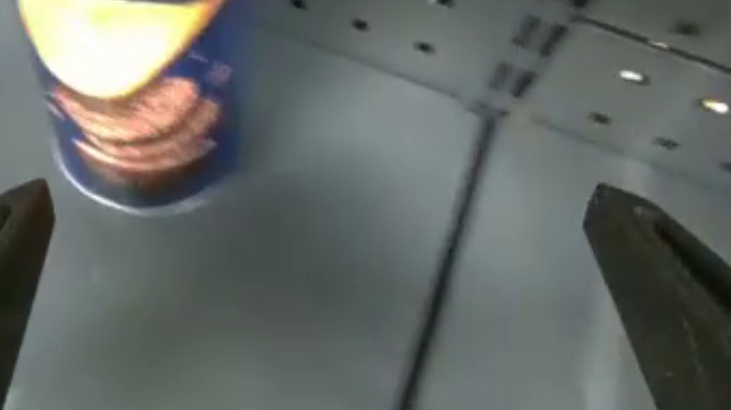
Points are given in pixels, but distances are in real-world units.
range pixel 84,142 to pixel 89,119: 0.6 in.
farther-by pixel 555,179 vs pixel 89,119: 3.6 in.
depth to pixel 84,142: 8.3 in.
